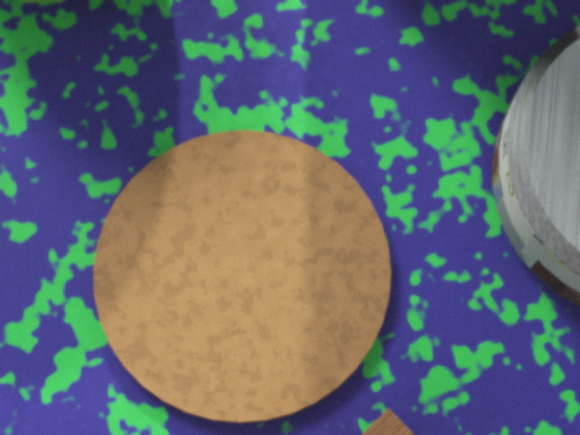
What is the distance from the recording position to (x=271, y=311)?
0.353m

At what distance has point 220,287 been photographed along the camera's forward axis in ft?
1.165

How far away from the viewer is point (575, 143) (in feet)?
1.093

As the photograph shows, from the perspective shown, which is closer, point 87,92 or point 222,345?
point 222,345

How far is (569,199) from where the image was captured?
329mm

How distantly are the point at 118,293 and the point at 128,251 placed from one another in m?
0.012

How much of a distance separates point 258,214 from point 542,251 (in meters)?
0.083

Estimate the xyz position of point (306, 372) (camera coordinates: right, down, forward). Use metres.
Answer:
(0.005, 0.044, 0.349)

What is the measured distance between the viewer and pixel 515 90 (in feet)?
1.228

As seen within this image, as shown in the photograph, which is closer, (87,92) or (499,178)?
(499,178)

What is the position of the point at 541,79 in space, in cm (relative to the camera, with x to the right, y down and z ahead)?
(6.9, -3.8, 33.8)

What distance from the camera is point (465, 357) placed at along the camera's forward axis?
35.4 centimetres

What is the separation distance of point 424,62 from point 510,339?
0.290 feet

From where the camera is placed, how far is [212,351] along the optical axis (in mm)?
350

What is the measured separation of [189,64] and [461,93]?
8.3 cm

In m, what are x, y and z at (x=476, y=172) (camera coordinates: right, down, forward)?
(0.056, -0.013, 0.368)

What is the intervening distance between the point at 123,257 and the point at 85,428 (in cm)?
5.0

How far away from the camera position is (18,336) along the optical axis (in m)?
0.356

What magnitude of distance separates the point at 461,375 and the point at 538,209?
0.182ft

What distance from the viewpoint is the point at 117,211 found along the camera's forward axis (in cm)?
36.1
